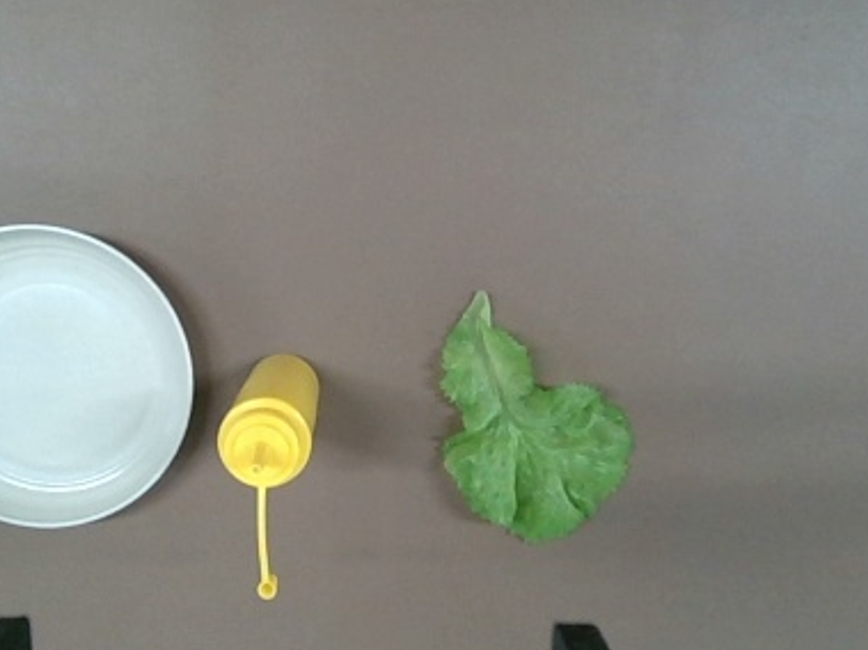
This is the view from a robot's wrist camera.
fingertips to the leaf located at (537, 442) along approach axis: 41.2cm
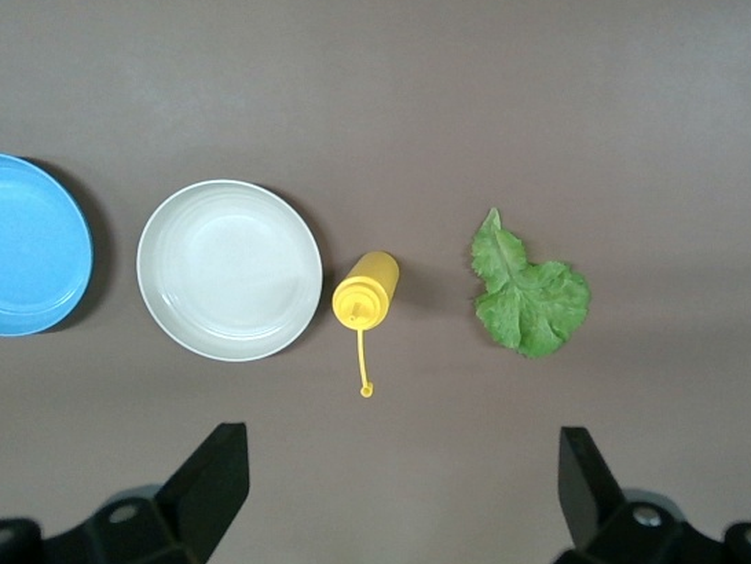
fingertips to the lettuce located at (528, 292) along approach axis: 41.3cm
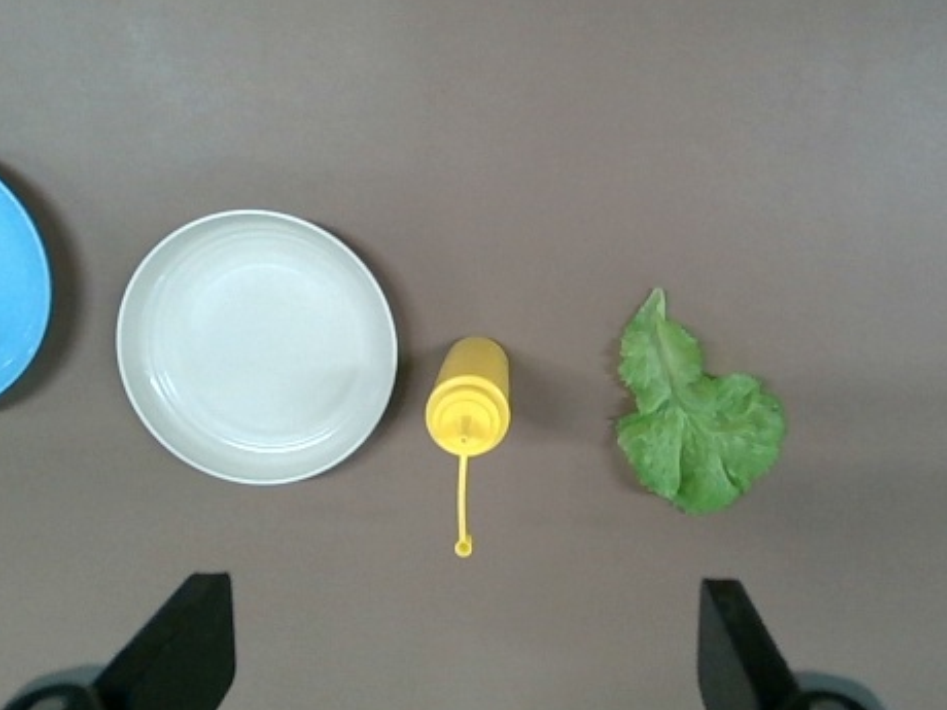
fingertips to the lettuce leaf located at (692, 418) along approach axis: 41.3cm
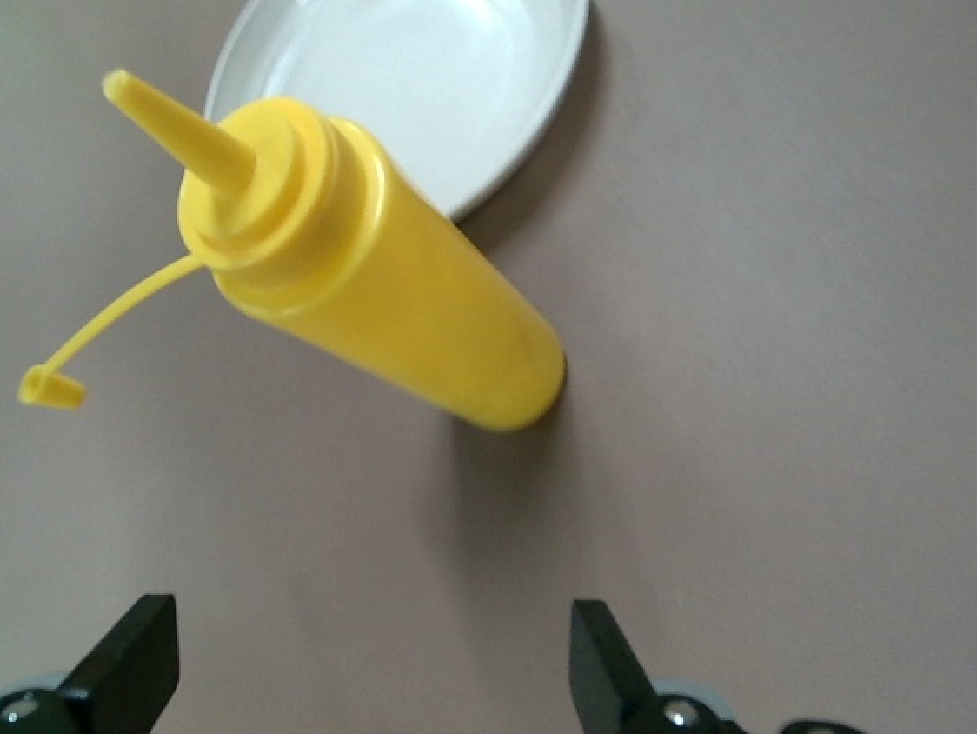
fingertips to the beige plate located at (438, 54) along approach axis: 16.7cm
